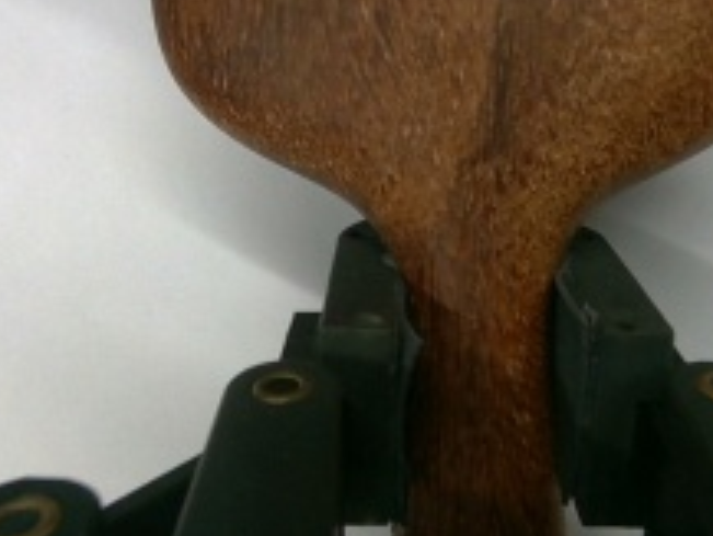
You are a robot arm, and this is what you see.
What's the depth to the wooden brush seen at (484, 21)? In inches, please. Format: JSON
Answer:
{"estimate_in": 2.5}
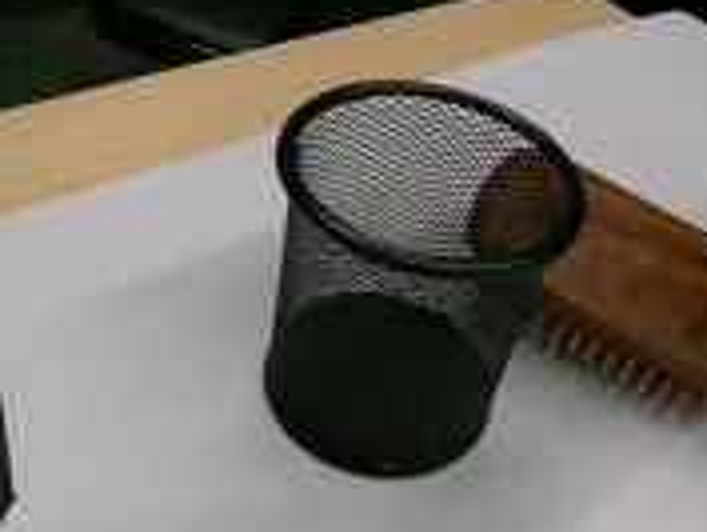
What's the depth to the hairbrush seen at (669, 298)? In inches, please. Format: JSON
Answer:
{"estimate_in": 12.2}
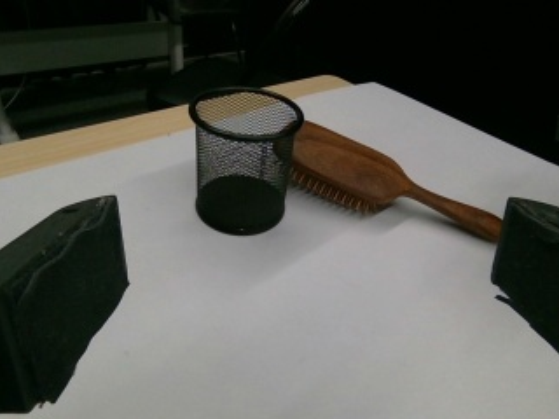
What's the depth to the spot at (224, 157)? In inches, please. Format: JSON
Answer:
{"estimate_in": 11.1}
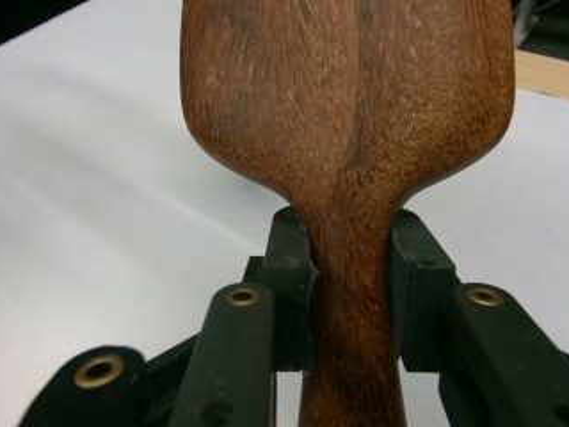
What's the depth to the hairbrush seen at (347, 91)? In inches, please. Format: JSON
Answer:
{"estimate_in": 3.0}
